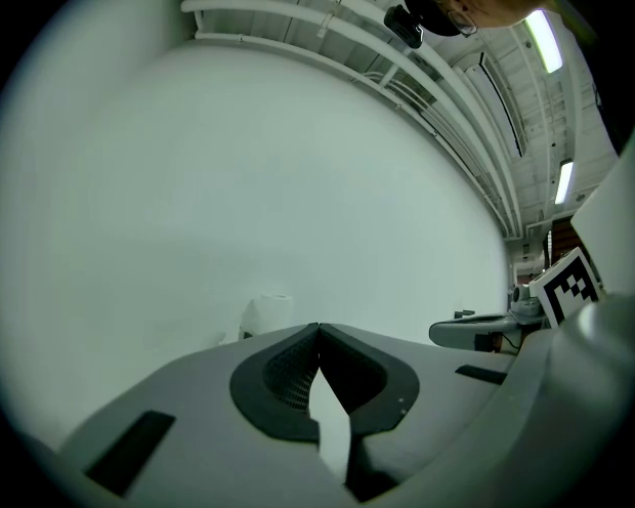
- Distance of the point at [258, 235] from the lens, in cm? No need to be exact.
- It's 38cm away.
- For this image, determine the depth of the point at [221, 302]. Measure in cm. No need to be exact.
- About 32cm.
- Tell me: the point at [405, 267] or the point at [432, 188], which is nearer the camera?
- the point at [405, 267]
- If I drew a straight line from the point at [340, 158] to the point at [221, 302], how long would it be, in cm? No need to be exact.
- Around 62cm.
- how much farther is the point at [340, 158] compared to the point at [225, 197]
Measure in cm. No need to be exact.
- I'd say 18cm.
